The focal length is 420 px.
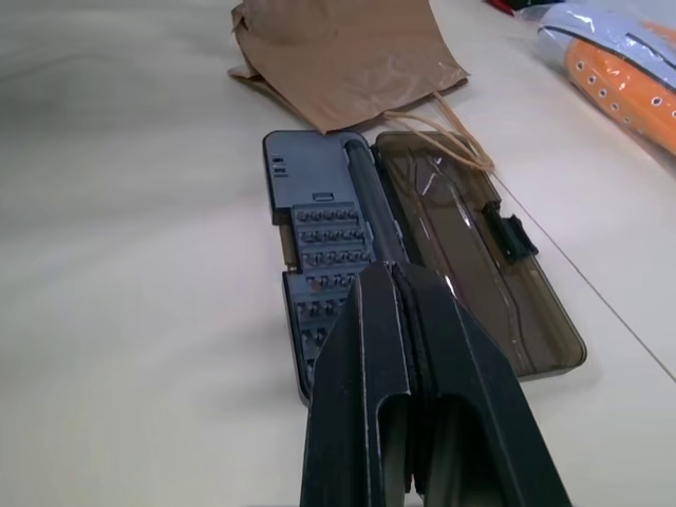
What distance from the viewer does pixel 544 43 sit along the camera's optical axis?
449 mm

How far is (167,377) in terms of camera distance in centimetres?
20.1

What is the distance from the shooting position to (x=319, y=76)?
1.200ft

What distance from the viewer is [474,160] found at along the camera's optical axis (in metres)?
0.34

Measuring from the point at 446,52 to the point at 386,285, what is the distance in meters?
0.43

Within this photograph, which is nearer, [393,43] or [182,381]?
[182,381]

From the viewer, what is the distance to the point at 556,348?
0.24m

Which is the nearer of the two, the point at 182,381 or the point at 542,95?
the point at 182,381

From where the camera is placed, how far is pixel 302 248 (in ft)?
0.81

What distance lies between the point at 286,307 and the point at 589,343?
0.19 meters

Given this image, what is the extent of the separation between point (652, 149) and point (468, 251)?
297 mm

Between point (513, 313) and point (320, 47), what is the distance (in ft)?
0.95

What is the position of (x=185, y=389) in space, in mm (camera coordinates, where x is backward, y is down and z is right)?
(-199, 65, -71)

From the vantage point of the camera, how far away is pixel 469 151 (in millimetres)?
349

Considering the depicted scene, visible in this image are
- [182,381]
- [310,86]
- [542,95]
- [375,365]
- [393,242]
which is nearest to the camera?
[375,365]

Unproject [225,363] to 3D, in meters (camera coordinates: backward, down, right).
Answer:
(-0.209, 0.056, -0.054)

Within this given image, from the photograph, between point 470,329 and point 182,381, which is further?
point 182,381

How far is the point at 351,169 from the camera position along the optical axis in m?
0.30

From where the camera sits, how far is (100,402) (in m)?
0.19

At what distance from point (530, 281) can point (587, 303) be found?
44mm

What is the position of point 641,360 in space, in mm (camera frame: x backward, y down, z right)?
(-256, 67, 191)

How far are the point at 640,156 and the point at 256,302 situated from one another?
0.41 m

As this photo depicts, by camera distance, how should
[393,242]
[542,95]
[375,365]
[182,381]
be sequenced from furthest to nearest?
[542,95]
[393,242]
[182,381]
[375,365]
